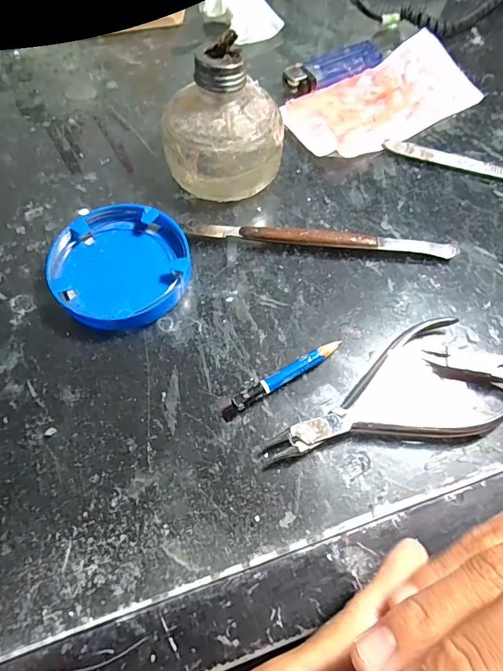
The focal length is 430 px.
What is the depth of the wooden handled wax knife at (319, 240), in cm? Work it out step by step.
Opposite edges: (181, 226), (458, 250)
Real size across the line of sight ~ 17.1 cm
Size in pixels = sqrt((458 - 181)**2 + (250 - 226)**2) = 278 px
Depth = focal length * real size / size in pixels = 430 * 17.1 / 278 = 26.4 cm
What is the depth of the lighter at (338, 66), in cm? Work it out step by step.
Opposite edges: (283, 85), (380, 51)
Real size across the line of sight ~ 8.0 cm
Size in pixels = sqrt((380 - 283)**2 + (85 - 51)**2) = 103 px
Depth = focal length * real size / size in pixels = 430 * 8.0 / 103 = 33.4 cm
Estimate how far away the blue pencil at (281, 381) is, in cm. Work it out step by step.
Opposite edges: (221, 416), (340, 341)
Real size across the line of sight ~ 7.4 cm
Size in pixels = sqrt((340 - 221)**2 + (416 - 341)**2) = 141 px
Depth = focal length * real size / size in pixels = 430 * 7.4 / 141 = 22.6 cm
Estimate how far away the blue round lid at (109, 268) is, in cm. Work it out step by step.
Opposite edges: (45, 267), (191, 267)
Real size across the line of sight ~ 8.6 cm
Size in pixels = 191 - 45 = 146 px
Depth = focal length * real size / size in pixels = 430 * 8.6 / 146 = 25.3 cm
